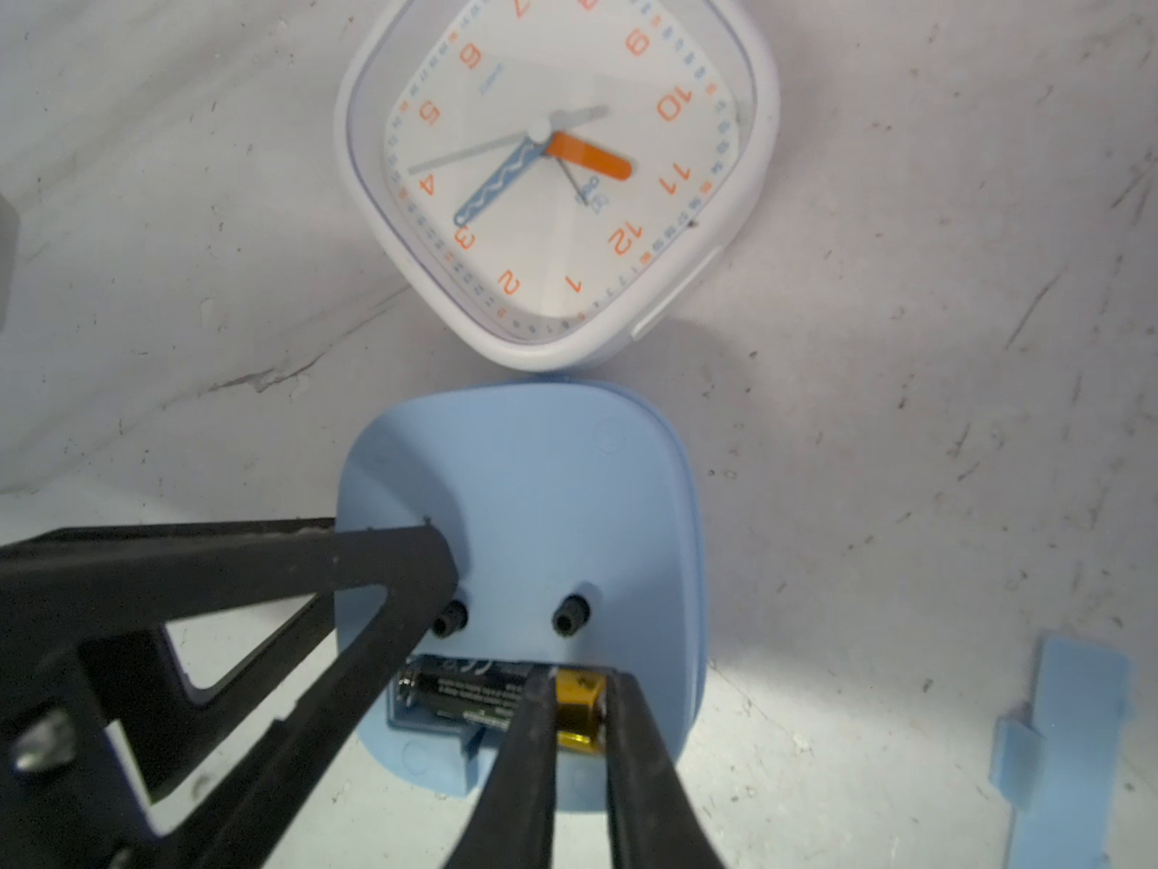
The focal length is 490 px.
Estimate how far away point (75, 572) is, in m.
0.065
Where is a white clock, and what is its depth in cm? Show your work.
Position in the image: (554, 137)
Opposite edges: (347, 185), (761, 185)
Span in the image = 761 - 347 = 414 px
Actual span ~ 9.5 cm
Depth = focal length * actual span / span in the image = 490 * 9.5 / 414 = 11.2 cm
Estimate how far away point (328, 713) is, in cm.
8.9
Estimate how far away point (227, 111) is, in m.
0.192
